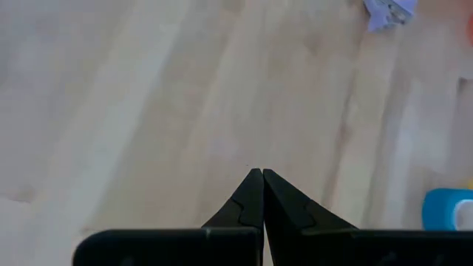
The z-distance from the camera to the blue tape roll is 244 mm.
Pointing the fingers straight at the blue tape roll calls for a shift of 199 mm to the right and 91 mm down.
